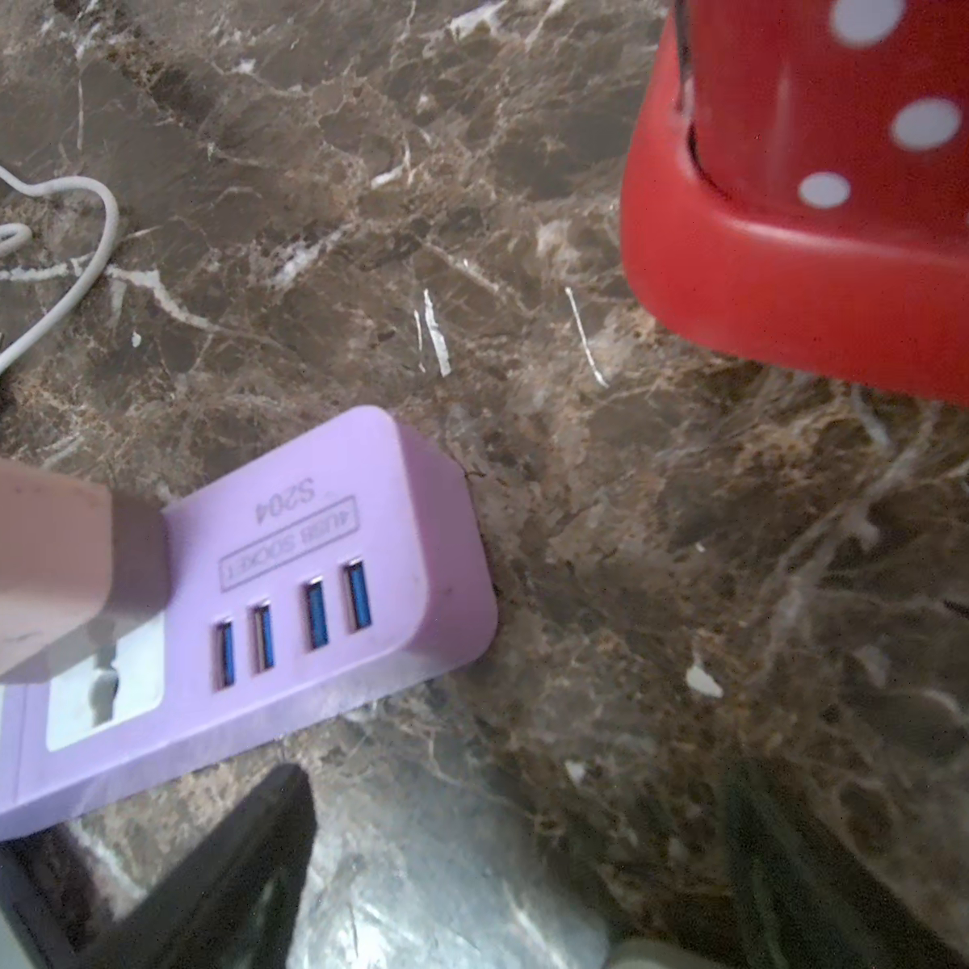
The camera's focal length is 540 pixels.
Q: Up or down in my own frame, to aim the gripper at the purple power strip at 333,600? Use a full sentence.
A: In the end effector's frame, the vertical direction toward the purple power strip at 333,600 is up.
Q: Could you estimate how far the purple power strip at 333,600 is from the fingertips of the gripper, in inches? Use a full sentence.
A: The Euclidean distance from the gripper fingertips to the purple power strip at 333,600 is 1.8 in.
